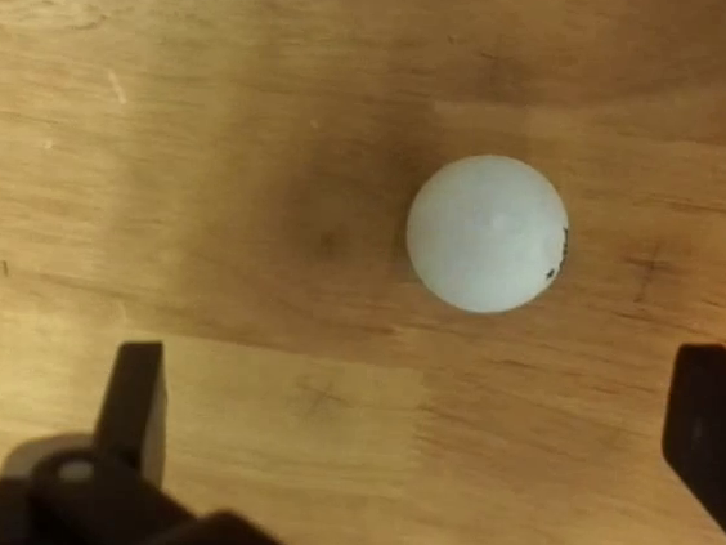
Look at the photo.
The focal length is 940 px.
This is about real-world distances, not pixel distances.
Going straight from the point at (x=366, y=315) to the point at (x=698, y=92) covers 0.11 metres.
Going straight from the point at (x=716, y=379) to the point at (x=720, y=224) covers 0.14 metres.
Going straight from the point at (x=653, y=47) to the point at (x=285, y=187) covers 0.11 metres.
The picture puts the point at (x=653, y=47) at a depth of 0.26 metres.
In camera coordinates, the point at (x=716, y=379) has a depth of 0.15 metres.
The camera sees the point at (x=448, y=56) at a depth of 0.25 metres.
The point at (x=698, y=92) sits 0.27 metres from the camera.
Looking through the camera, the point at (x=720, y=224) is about 0.28 metres away.
